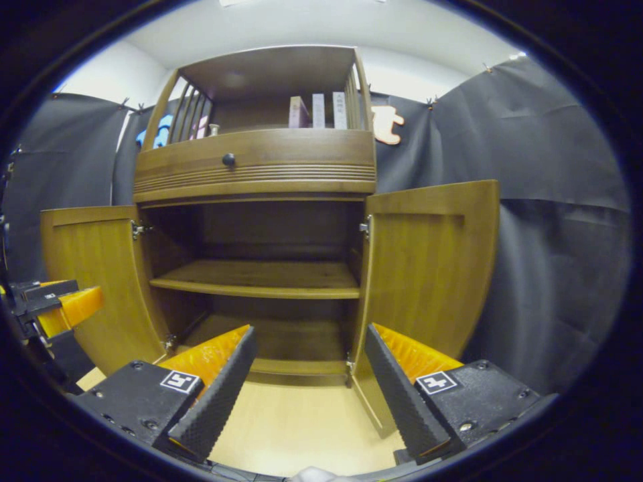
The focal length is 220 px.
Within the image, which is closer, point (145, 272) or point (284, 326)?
point (145, 272)

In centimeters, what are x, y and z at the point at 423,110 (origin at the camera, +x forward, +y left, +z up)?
(94.3, -62.2, 88.8)

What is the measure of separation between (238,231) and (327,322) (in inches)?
20.60

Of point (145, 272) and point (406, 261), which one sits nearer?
point (406, 261)

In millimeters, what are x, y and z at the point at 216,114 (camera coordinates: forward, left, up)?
(687, 445, 630)

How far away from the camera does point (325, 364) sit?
0.514 metres

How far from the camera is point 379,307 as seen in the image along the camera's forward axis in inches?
13.75

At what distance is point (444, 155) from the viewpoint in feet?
3.055

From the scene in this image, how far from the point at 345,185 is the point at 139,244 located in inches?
19.45

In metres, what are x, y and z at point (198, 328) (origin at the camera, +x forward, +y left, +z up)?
(0.630, 0.448, -0.364)

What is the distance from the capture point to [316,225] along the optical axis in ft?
2.512

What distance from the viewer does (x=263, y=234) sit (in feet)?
2.484

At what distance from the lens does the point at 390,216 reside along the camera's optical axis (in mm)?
312

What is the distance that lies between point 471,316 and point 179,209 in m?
0.749

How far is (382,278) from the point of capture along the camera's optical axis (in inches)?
13.64

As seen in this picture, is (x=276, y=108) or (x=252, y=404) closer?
(x=252, y=404)

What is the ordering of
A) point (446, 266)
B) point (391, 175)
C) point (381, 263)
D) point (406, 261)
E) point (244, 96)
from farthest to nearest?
point (391, 175) > point (244, 96) > point (381, 263) > point (406, 261) > point (446, 266)

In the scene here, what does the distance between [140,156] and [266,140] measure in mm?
331

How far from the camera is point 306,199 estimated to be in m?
0.392

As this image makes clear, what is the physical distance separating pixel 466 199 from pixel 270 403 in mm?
670

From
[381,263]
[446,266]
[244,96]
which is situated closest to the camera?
[446,266]

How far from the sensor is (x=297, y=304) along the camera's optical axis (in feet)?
2.640

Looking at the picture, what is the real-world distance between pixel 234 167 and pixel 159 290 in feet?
1.394
